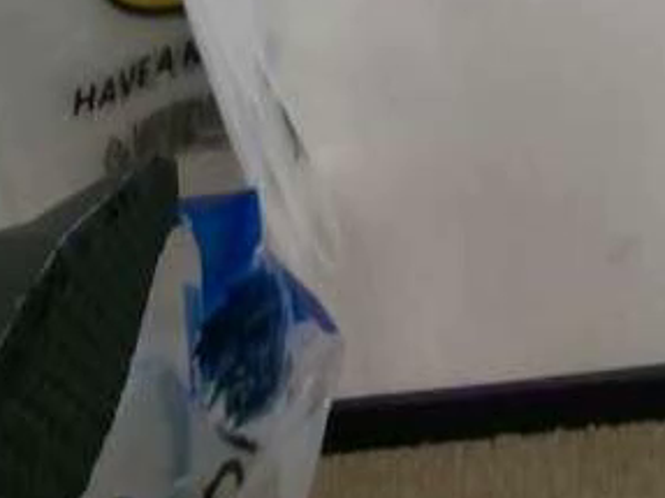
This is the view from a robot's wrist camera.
From where the picture was taken, pixel (351, 299) is about 67.6 cm away.
From the lens, pixel (640, 22) is about 54.5 cm away.
Of pixel (274, 179) and pixel (385, 404), the more distant from the viewpoint is pixel (385, 404).
